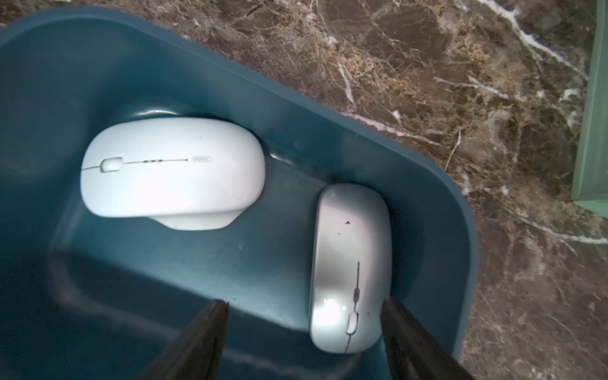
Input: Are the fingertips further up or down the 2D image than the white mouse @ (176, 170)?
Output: down
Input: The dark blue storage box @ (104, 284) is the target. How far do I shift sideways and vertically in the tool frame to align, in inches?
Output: left: 5.1 inches, down: 1.0 inches
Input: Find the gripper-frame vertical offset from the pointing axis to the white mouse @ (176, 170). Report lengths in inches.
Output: up: 1.7 inches
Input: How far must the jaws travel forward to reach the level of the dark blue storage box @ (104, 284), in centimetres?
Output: 3.6 centimetres
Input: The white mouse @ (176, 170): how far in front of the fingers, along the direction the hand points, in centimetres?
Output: 5.2 centimetres
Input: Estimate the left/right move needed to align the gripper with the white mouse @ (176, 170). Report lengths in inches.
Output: left: 2.9 inches
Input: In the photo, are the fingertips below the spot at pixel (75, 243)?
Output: yes
